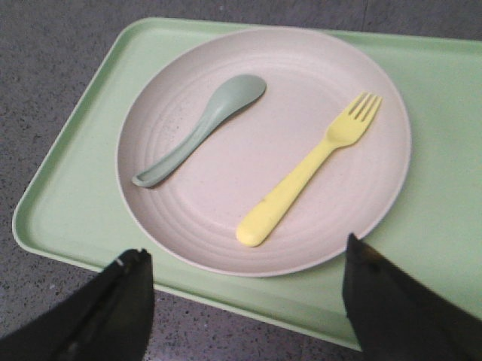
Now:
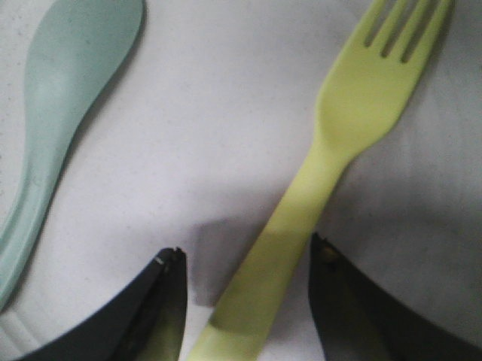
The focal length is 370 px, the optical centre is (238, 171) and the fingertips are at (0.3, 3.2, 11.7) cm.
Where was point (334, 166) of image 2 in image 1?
[329, 148]
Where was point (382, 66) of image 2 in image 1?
[354, 121]
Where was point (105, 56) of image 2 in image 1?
[245, 97]
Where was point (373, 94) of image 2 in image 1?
[349, 129]
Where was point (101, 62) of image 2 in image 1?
[242, 99]
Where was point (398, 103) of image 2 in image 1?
[358, 134]
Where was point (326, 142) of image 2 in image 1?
[327, 139]
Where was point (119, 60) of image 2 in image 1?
[250, 100]
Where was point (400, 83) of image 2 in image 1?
[359, 128]
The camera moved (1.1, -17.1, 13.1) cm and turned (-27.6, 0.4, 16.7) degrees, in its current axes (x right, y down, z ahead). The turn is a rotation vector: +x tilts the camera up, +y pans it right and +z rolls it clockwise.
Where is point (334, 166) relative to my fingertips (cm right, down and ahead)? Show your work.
Same point in image 1: (329, 148)
Lens distortion: small
With the camera's turn undone = (329, 148) rotated by (27.6, -0.4, -16.7) degrees = (301, -82)
Disparity in y = -82 - 166 = -248 px
Pixels from centre = -82 - 171 = -253 px
Depth = (focal length · move down - pixels from centre · move ahead) / disparity = (370 · (-17.1) - (-253) · 13.1) / (-248) = (-6327 - (-3314.3)) / (-248) = -3012.7 / (-248) = 12.1 cm
Right of the camera = (x - centre x) · depth / focal length = (334 - 238) · 12.1 / 370 = 3.1 cm
Down from the camera = (y - centre y) · depth / focal length = (166 - 171) · 12.1 / 370 = -0.2 cm
From the fingertips = (right, down, depth) - fingertips = (3.1, -0.2, 12.1) - (0.3, 3.2, 11.7) = (2.8, -3.4, 0.4) cm
Would the fingertips close on that exact spot? no
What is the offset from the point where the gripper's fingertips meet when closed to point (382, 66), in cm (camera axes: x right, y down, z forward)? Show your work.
Same point in image 1: (354, 121)
Lens distortion: small
With the camera's turn undone = (354, 121) rotated by (27.6, -0.4, -16.7) degrees = (325, -131)
Disparity in y = -131 - 66 = -197 px
Pixels from centre = -131 - 171 = -302 px
Depth = (focal length · move down - pixels from centre · move ahead) / disparity = (370 · (-17.1) - (-302) · 13.1) / (-197) = (-6327 - (-3956.2)) / (-197) = -2370.8 / (-197) = 12.0 cm
Right of the camera = (x - centre x) · depth / focal length = (382 - 238) · 12.0 / 370 = 4.7 cm
Down from the camera = (y - centre y) · depth / focal length = (66 - 171) · 12.0 / 370 = -3.4 cm
From the fingertips = (right, down, depth) - fingertips = (4.7, -3.4, 12.0) - (0.3, 3.2, 11.7) = (4.4, -6.6, 0.3) cm
Would the fingertips close on that exact spot? no
